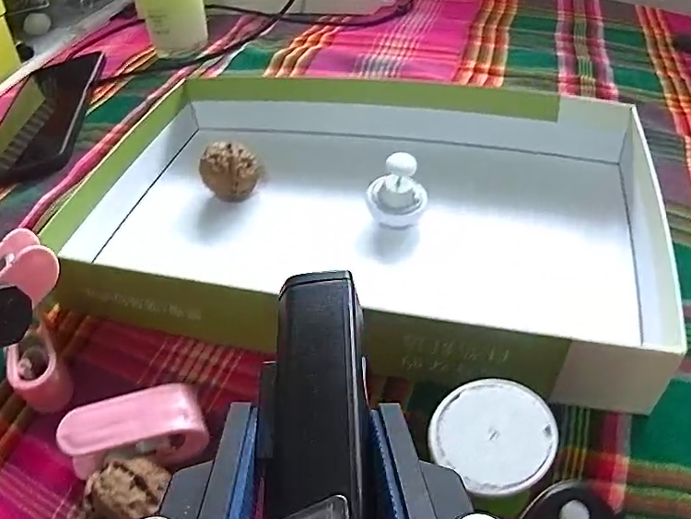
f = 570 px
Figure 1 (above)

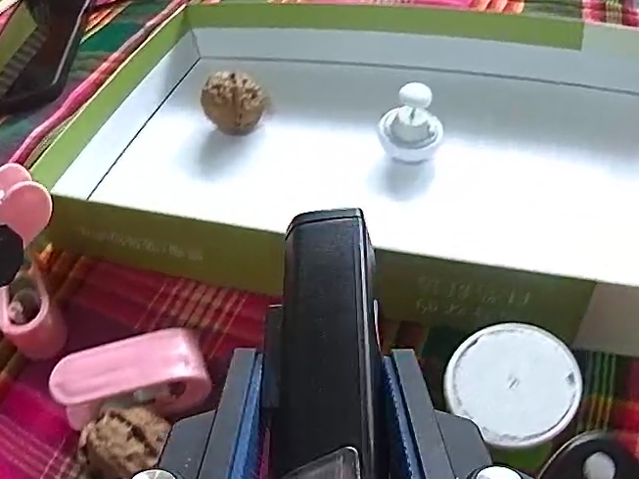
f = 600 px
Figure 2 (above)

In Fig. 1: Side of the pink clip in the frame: left.
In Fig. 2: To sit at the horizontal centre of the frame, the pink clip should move right.
